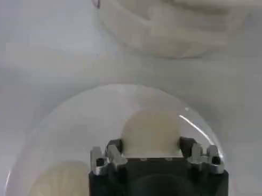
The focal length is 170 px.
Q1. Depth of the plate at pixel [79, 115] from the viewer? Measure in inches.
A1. 10.3in

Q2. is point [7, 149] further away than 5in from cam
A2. yep

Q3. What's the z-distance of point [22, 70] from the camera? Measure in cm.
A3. 29.0cm

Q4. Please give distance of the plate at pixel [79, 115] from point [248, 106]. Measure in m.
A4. 0.280m

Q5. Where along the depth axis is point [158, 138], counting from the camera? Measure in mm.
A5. 194mm

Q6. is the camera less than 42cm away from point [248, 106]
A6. yep

